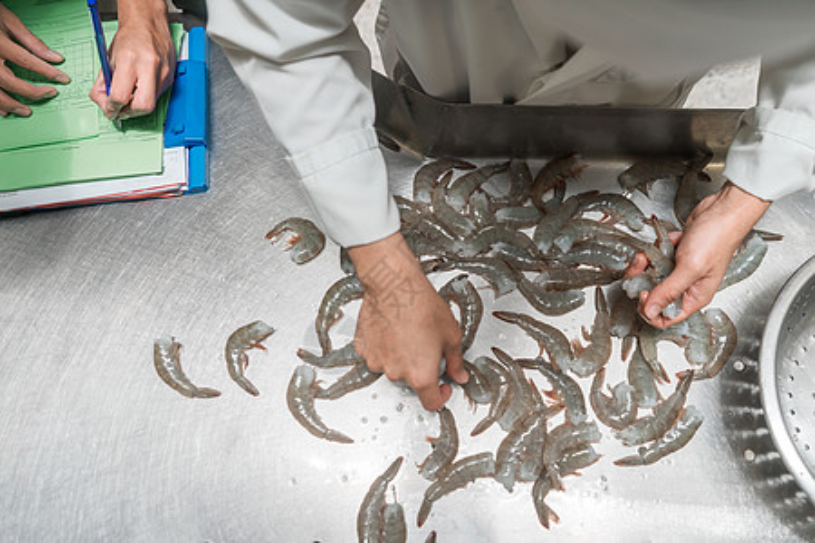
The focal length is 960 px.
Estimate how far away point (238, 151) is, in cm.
101.1
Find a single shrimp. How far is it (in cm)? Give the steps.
Location: (596, 339)
Edge pixels: (585, 375), (602, 290)
Size in pixels = sqrt((602 - 585)^2 + (375 - 290)^2) = 87 px
Real size: about 8.3 cm
Distance from the camera = focal length * real size / size in pixels = 960 * 8.3 / 87 = 91.6 cm
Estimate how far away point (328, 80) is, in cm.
70.1
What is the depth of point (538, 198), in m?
0.973
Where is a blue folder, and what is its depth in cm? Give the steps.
Location: (191, 109)
Edge pixels: (191, 192), (194, 28)
Size in pixels = sqrt((194 - 191)^2 + (192 - 28)^2) = 164 px
Real size: about 17.2 cm
Distance from the camera = focal length * real size / size in pixels = 960 * 17.2 / 164 = 100.7 cm
